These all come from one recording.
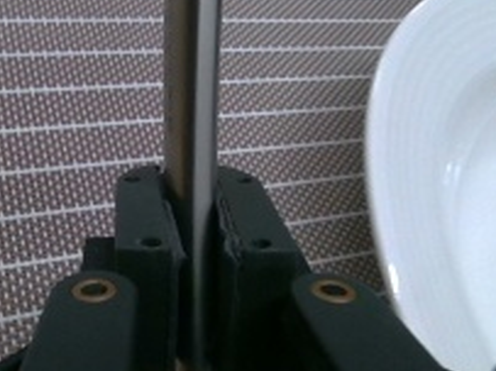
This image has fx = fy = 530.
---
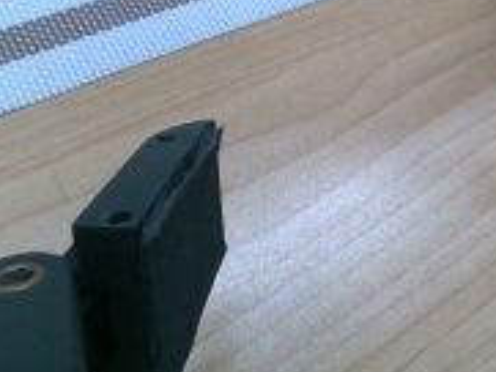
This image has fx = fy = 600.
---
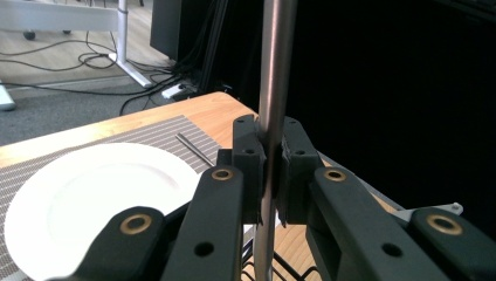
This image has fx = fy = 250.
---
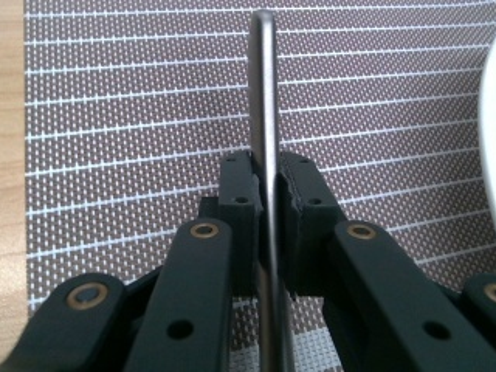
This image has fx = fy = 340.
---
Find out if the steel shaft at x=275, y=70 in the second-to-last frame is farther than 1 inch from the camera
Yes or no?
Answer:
yes
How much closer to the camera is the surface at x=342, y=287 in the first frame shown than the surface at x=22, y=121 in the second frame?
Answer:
3.1 inches
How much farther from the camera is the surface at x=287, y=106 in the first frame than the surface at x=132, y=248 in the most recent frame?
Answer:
3.2 inches
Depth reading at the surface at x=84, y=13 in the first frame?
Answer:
6.5 inches
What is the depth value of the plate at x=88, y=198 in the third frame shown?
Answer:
12.7 inches
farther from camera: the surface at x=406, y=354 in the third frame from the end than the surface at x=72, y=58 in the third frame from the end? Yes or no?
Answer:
no
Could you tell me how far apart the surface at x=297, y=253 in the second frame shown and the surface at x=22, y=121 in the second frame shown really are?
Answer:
3.0 inches
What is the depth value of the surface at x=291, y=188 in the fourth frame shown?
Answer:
3.4 inches
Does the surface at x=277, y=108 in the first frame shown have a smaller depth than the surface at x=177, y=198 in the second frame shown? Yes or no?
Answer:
no
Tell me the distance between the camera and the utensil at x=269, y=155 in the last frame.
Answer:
3.6 inches
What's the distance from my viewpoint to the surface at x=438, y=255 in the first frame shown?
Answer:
5.5 inches
